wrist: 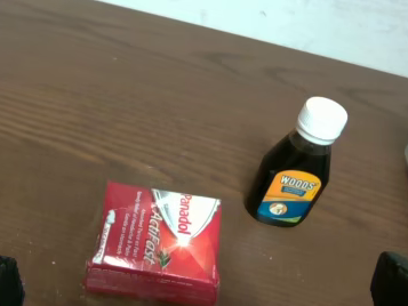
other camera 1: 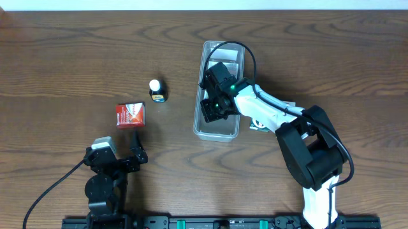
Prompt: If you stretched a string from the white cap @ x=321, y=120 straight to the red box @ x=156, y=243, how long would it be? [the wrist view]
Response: About 13.6 cm

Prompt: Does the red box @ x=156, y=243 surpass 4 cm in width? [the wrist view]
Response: Yep

